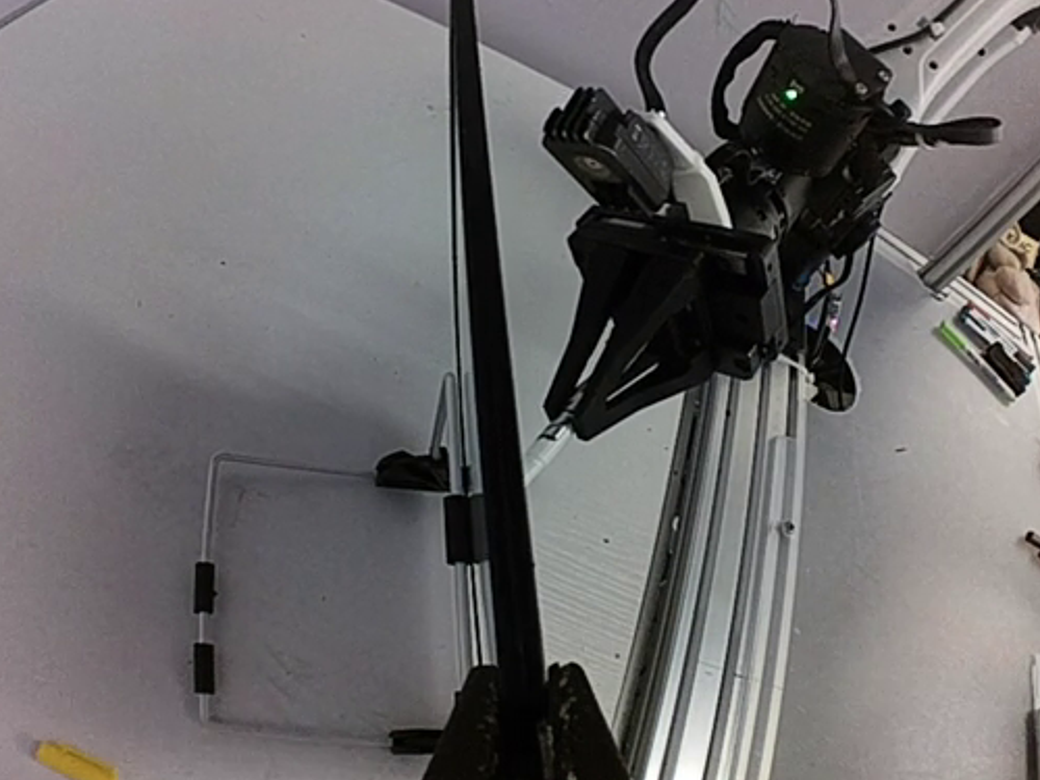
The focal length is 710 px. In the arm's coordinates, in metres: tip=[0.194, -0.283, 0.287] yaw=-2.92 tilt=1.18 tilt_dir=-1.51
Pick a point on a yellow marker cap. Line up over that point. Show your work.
Yellow marker cap: at (63, 758)
Where the gripper would land: (327, 778)
Error right in the image ≈ -0.132 m
Error up in the image ≈ -0.019 m (measured in the arm's xy plane; from this camera angle, the point appears above the landing spot)
Image right, in the arm's axes = (cos(yaw), sin(yaw)) = (cos(-2.92), sin(-2.92)) = (-0.976, -0.220)
Image up, in the arm's axes = (-sin(yaw), cos(yaw)) = (0.220, -0.976)
Move = error right * image right + error up * image up = -0.132 * (-0.976, -0.220) + (-0.019) * (0.220, -0.976) = (0.125, 0.048) m
Goal = tip + move = (0.194, -0.283) + (0.125, 0.048) = (0.319, -0.235) m
Length of the move = sqrt(0.125^2 + 0.048^2) = 0.134 m
Lined up already (within 0.02 m)? 0.134 >= 0.02, so no
